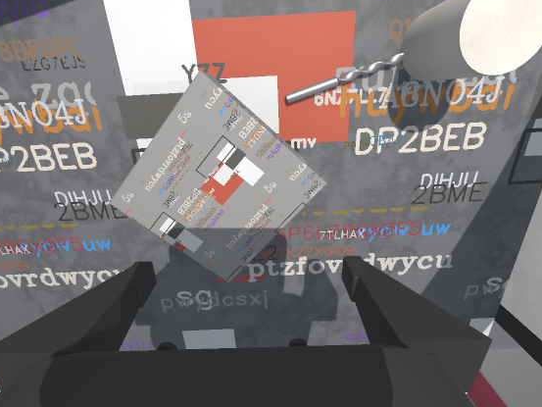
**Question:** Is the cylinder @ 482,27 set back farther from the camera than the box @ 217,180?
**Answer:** no

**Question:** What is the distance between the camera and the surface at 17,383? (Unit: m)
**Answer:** about 0.056 metres

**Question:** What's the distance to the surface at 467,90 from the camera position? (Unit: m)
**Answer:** about 0.154 metres

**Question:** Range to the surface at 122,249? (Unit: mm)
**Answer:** about 192 millimetres

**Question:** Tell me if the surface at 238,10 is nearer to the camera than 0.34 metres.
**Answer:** yes

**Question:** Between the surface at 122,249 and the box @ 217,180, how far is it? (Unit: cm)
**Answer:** about 10.4 centimetres

